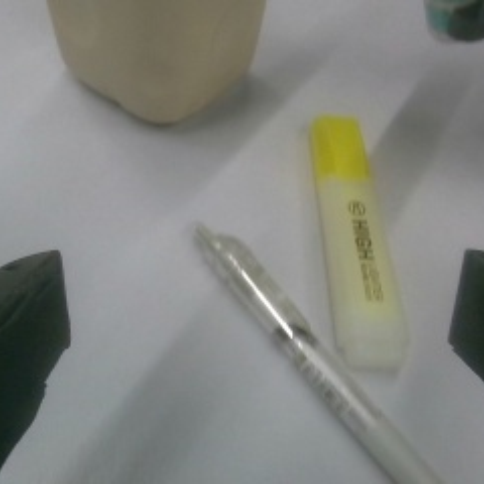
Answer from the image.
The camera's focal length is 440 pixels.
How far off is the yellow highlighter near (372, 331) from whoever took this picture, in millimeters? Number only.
154
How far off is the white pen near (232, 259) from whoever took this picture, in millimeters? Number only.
170
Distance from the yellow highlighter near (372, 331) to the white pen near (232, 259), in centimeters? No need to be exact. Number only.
6
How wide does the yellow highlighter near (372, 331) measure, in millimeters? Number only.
24
